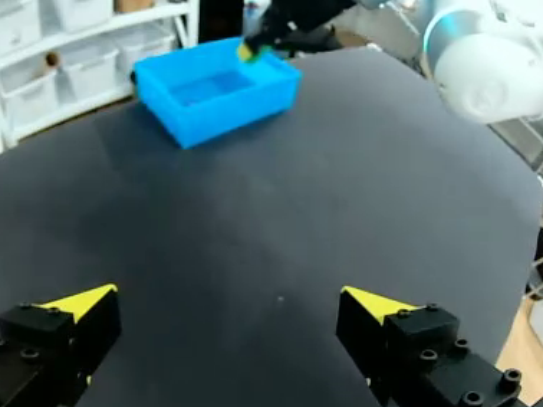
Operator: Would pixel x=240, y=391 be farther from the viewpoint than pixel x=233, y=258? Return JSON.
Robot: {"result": false}
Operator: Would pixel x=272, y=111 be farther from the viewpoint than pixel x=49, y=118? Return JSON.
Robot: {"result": false}
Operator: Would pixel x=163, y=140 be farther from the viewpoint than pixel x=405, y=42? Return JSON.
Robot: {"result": false}
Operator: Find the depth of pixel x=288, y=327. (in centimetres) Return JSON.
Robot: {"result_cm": 29.2}
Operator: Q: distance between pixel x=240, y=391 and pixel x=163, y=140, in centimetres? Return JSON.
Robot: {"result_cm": 34.9}
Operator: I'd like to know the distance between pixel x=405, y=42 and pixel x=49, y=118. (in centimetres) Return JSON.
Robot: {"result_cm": 313.0}
